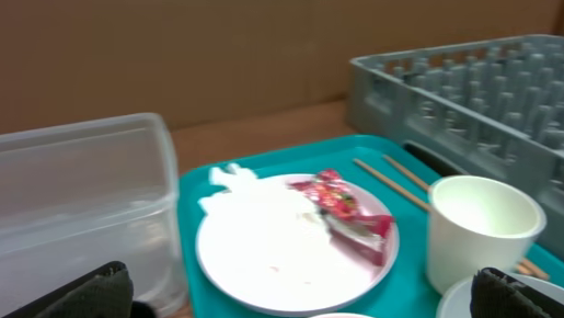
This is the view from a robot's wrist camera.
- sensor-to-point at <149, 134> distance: 39.0 cm
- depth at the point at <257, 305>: 27.4 cm
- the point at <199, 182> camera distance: 45.4 cm
